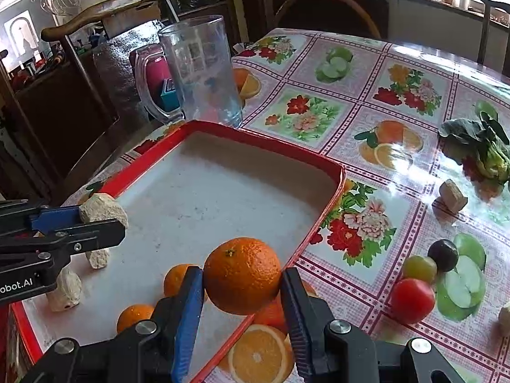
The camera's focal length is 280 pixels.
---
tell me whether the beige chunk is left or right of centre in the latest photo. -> Left
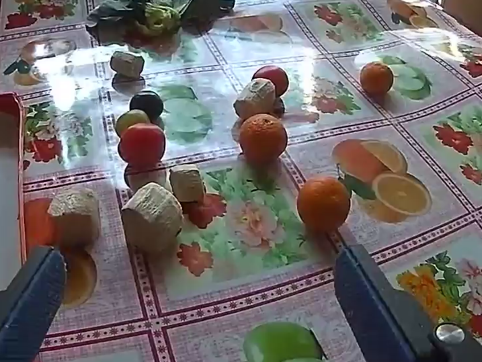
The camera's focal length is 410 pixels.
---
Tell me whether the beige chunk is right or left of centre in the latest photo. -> Left
